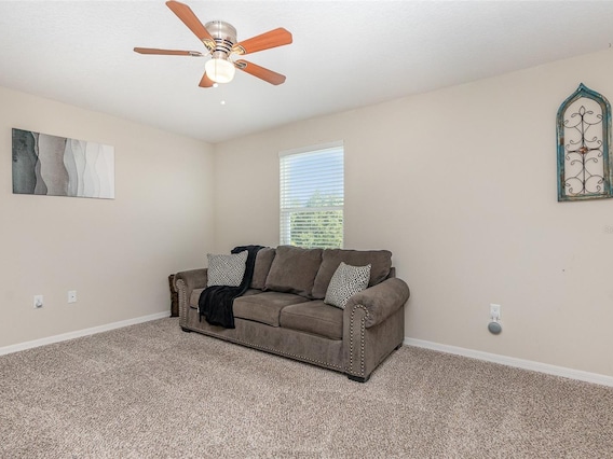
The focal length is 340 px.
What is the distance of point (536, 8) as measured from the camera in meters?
2.04

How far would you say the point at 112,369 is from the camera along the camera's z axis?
106 inches

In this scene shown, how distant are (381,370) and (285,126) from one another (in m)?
2.97

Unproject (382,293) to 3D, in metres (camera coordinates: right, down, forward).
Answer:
(0.60, 0.51, 2.71)

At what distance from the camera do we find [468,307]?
3.07 m

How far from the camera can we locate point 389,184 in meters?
3.48

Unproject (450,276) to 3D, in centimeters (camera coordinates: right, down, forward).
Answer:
(132, 43, 316)

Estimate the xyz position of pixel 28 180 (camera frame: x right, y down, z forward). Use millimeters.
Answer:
(-2654, -468, 3169)

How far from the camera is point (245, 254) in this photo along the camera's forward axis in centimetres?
389

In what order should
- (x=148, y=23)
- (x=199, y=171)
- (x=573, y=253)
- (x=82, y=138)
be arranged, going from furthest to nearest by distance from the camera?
1. (x=199, y=171)
2. (x=82, y=138)
3. (x=573, y=253)
4. (x=148, y=23)

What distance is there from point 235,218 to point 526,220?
3417 millimetres

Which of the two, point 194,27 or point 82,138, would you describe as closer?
point 194,27

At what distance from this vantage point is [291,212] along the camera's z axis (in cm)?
426

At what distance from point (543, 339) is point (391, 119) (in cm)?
235

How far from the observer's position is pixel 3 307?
119 inches

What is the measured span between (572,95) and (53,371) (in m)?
4.54

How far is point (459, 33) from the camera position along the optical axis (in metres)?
2.29

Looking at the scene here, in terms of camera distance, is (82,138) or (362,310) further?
(82,138)

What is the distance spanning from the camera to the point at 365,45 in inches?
94.8

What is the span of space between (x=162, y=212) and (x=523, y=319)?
407 centimetres

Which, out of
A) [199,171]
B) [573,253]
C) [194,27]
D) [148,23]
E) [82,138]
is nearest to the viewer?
[194,27]

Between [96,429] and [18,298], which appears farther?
[18,298]

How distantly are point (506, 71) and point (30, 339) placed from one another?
4906mm
